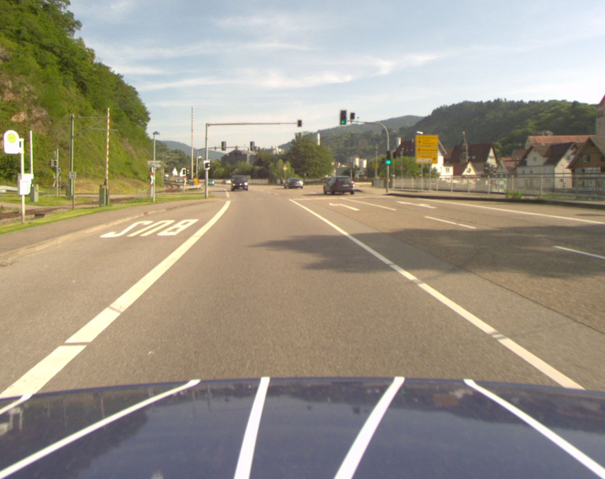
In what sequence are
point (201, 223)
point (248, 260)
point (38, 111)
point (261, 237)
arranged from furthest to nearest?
point (38, 111) → point (201, 223) → point (261, 237) → point (248, 260)

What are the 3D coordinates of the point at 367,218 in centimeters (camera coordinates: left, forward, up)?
(-226, 1459, 81)

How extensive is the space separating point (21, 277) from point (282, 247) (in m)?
5.25

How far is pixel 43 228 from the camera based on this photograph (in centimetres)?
1282

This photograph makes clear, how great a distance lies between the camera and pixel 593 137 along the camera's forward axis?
81660 millimetres

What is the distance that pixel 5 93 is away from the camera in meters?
46.4

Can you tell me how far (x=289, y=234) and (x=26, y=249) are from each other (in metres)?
6.59

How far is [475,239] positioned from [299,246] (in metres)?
4.26

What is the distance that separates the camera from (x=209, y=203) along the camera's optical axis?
25544mm

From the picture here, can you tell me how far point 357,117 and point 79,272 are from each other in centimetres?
2760

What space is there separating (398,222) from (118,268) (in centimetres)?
891

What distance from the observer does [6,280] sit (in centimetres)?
674

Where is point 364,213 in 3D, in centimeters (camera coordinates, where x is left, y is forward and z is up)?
(-239, 1620, 108)

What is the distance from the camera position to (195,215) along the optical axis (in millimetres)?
17389

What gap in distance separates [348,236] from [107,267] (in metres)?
5.97

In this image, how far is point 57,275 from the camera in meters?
7.14

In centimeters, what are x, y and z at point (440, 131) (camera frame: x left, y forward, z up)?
(-1109, 3257, 884)

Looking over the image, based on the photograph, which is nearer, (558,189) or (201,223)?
(201,223)

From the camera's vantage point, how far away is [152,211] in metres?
18.7

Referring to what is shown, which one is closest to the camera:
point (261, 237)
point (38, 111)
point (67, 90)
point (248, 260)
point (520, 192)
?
point (248, 260)

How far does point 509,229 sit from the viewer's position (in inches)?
452

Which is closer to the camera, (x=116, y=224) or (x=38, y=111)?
(x=116, y=224)
